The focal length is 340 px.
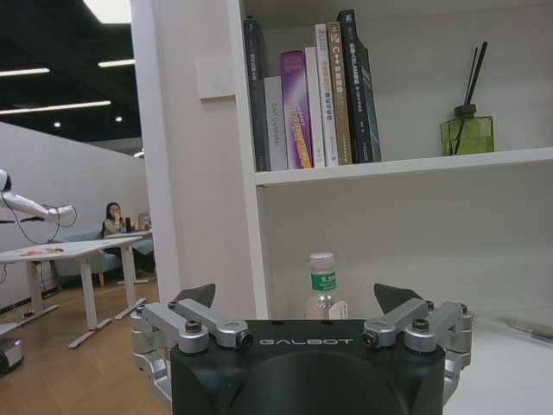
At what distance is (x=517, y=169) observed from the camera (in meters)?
0.733

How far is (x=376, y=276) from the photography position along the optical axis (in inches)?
30.08

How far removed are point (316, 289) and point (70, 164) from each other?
215.88 inches

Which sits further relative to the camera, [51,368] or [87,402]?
[51,368]

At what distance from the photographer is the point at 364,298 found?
30.22 inches

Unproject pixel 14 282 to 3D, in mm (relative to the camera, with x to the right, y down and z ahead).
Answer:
(-2952, 776, 3779)

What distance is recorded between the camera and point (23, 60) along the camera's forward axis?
5.008m

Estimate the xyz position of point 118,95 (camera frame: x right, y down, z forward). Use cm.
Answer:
(-201.0, -148.0, 426.9)

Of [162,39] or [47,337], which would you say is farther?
[47,337]

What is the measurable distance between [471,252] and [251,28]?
64.7 centimetres

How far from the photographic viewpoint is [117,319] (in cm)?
320.0

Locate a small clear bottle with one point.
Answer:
(324,294)

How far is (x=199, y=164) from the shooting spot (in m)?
0.763

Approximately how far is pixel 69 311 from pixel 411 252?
3.889 meters

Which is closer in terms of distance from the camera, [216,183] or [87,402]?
[216,183]

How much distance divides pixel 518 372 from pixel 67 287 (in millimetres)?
5324

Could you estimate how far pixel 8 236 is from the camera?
372.5cm

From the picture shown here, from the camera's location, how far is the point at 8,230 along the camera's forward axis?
11.893 feet
